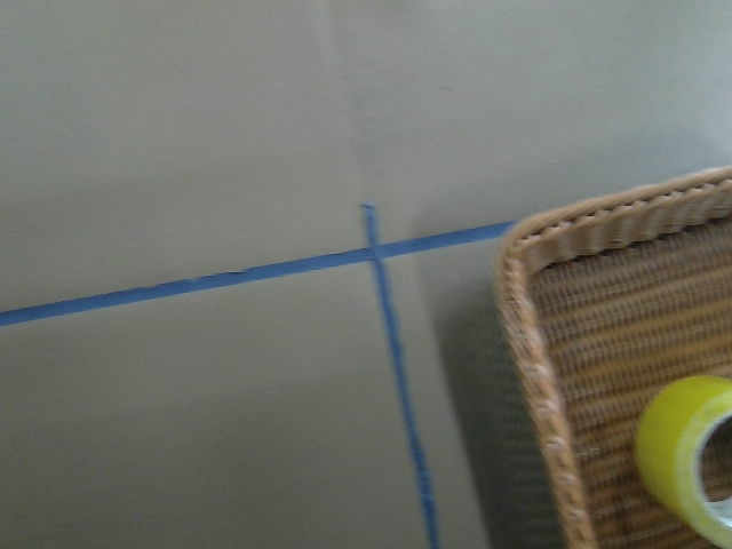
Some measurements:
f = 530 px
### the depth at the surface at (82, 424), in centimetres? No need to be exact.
38 cm

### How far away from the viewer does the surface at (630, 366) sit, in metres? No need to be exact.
0.39 m

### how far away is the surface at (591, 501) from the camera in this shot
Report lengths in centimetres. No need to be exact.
38 cm

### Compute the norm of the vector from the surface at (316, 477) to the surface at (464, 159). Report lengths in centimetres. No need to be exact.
25 cm

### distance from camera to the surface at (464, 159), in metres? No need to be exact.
0.39 m

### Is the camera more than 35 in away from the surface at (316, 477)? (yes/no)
no

